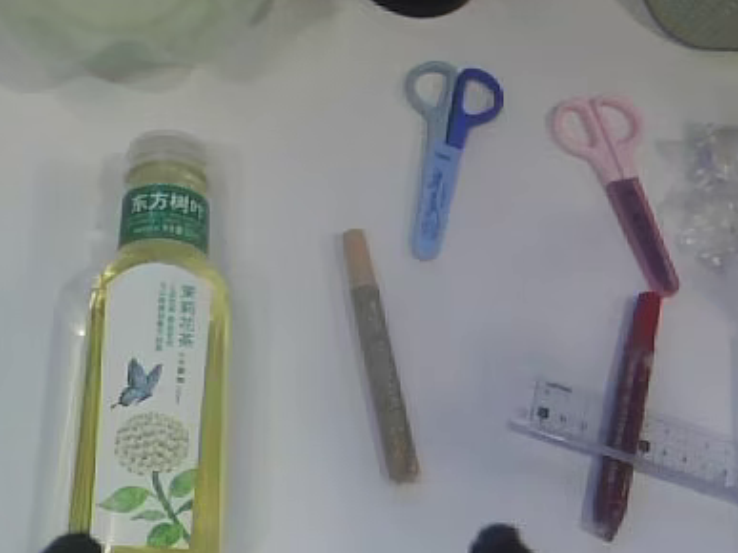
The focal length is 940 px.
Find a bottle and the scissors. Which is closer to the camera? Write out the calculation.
Bottle: at (149, 452), depth: about 35.9 cm
Scissors: at (451, 124), depth: about 50.3 cm
Depths: 35.9 < 50.3
Closer to the camera: bottle
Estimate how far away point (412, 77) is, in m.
0.52
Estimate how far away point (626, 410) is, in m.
0.45
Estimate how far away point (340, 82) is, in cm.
51.1
